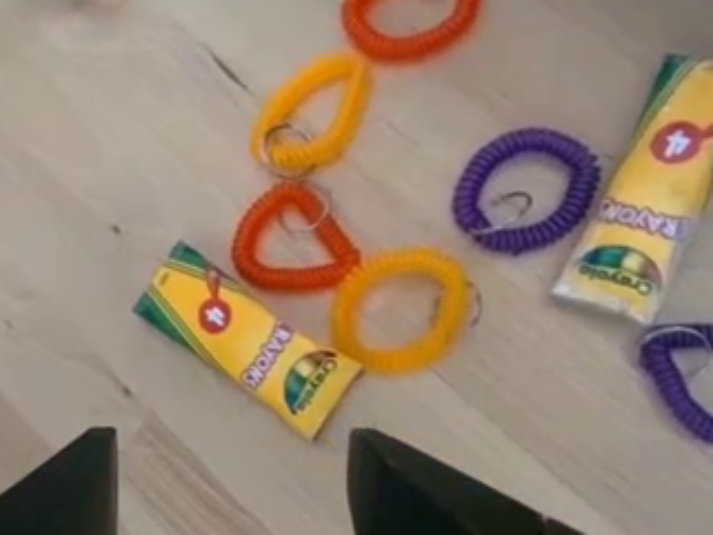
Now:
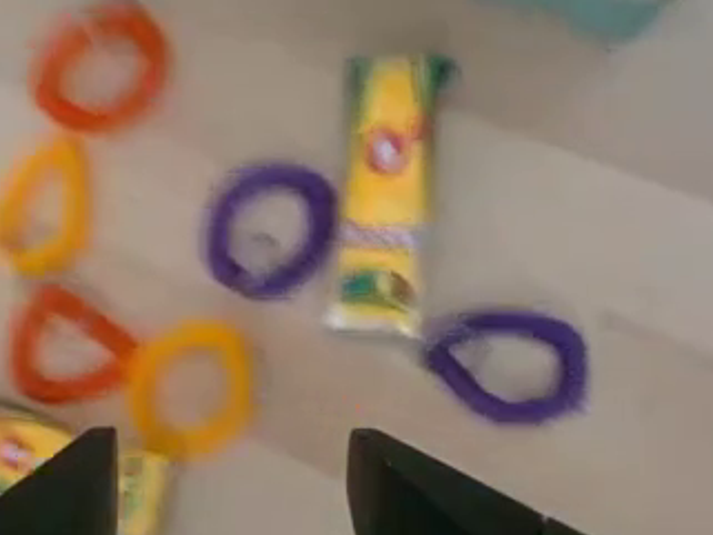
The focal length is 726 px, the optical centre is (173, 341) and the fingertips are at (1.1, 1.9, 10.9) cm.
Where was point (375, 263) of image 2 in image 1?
[629, 241]
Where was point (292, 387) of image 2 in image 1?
[493, 338]
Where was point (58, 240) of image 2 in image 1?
[316, 145]
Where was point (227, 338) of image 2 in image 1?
[447, 277]
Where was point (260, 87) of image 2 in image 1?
[560, 62]
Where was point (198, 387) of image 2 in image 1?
[401, 313]
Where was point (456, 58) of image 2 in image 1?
out of view
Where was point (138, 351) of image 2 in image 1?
[357, 265]
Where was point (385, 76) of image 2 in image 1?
[698, 74]
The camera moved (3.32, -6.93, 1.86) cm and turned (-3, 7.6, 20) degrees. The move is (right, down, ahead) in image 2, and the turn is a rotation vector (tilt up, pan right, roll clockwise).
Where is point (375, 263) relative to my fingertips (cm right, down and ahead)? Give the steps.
In image 1: (629, 241)
Lens distortion: small
Corrected for the turn = (629, 241) rotated by (3, -7.6, -20) degrees = (448, 84)
Disparity in y = 84 - 263 = -179 px
Pixels from centre = 84 - 341 = -257 px
Depth = (focal length * move down - pixels from centre * move ahead) / disparity = (726 * (-6.93) - (-257) * 1.86) / (-179) = (-5031.18 - (-478.02)) / (-179) = -4553.16 / (-179) = 25.4 cm
Right of the camera = (x - centre x) * depth / focal length = (375 - 173) * 25.4 / 726 = 7.1 cm
Down from the camera = (y - centre y) * depth / focal length = (263 - 341) * 25.4 / 726 = -2.7 cm
Offset = (right, down, depth) - fingertips = (7.1, -2.7, 25.4) - (1.1, 1.9, 10.9) = (6.0, -4.6, 14.5) cm
Is that point where the fingertips would close? no
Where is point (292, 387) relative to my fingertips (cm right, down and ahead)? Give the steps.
In image 1: (493, 338)
Lens distortion: small
Corrected for the turn = (493, 338) rotated by (3, -7.6, -20) degrees = (361, 213)
Disparity in y = 213 - 387 = -174 px
Pixels from centre = 213 - 341 = -128 px
Depth = (focal length * move down - pixels from centre * move ahead) / disparity = (726 * (-6.93) - (-128) * 1.86) / (-174) = (-5031.18 - (-238.08)) / (-174) = -4793.1 / (-174) = 27.5 cm
Right of the camera = (x - centre x) * depth / focal length = (292 - 173) * 27.5 / 726 = 4.5 cm
Down from the camera = (y - centre y) * depth / focal length = (387 - 341) * 27.5 / 726 = 1.7 cm
Offset = (right, down, depth) - fingertips = (4.5, 1.7, 27.5) - (1.1, 1.9, 10.9) = (3.4, -0.2, 16.6) cm
Is that point where the fingertips would close? no
